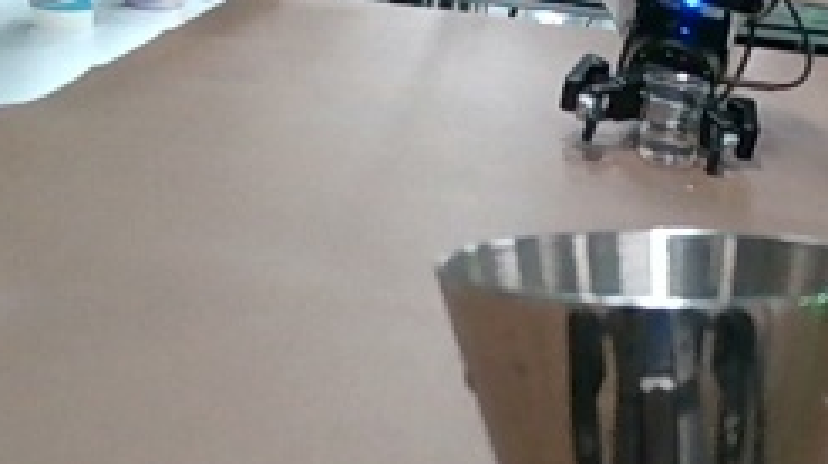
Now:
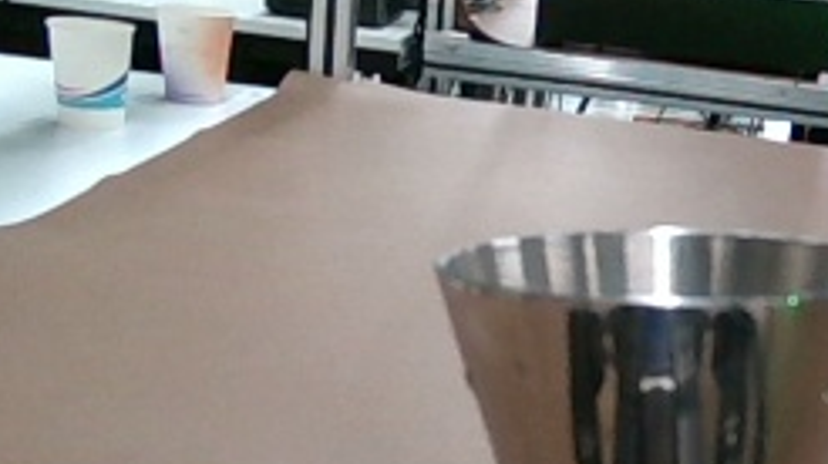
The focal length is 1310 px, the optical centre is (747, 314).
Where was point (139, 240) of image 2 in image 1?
[136, 116]
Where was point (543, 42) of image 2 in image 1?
out of view
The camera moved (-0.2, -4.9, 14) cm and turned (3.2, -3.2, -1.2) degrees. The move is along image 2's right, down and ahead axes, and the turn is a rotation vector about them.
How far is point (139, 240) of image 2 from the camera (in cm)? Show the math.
In image 1: (136, 116)
Lens distortion: small
Without the rotation = (136, 116) rotated by (-3.2, 3.2, 1.2) degrees = (230, 183)
Disparity in x = 230 - 139 = 91 px
Pixels from centre = 230 - 747 = -517 px
Depth = (focal length × move right - pixels from centre × move ahead) / disparity = (1310 × (-0.2) - (-517) × 14) / 91 = (-262 - (-7238)) / 91 = 6976 / 91 = 76.7 cm
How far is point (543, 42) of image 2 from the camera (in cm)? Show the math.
In image 1: out of view, so can't triangulate
Depth by eye ≈ 200.2 cm
